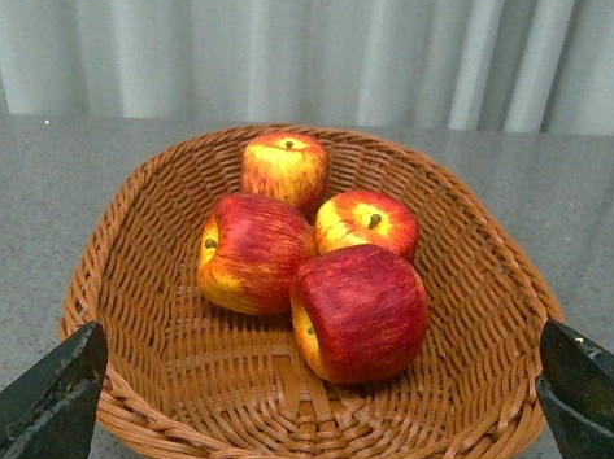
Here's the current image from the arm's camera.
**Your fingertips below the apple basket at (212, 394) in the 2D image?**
No.

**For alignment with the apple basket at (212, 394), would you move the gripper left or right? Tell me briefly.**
Left, no doubt.

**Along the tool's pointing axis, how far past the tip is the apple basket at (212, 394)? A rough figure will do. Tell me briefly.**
About 11cm, forward only.

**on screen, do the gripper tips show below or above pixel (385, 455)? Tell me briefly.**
The gripper tips appear above pixel (385, 455) in the image.

